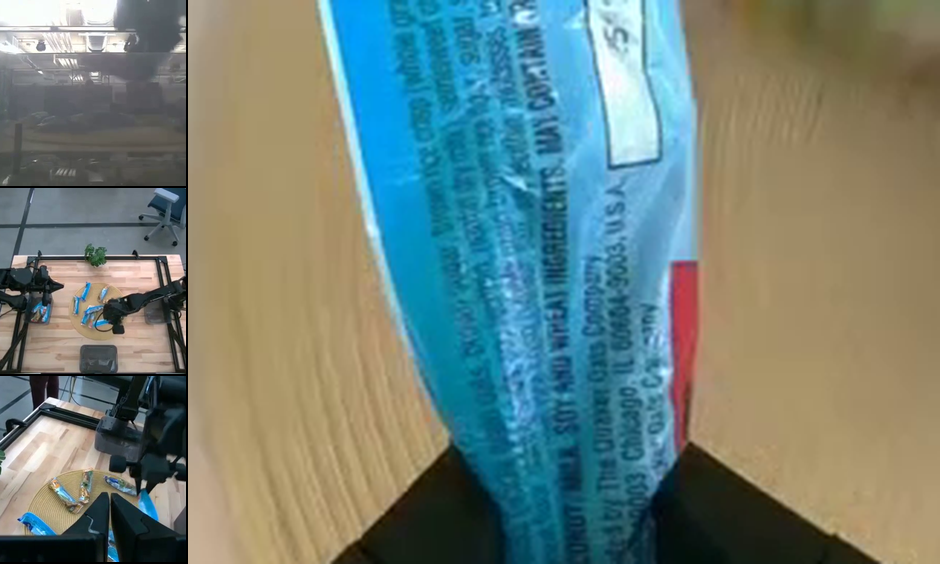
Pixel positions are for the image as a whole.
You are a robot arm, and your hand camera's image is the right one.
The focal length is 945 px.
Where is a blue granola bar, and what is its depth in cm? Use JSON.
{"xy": [516, 232], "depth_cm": 8.3}
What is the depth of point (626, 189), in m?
0.083
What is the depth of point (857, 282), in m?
0.184
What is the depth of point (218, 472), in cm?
20.0
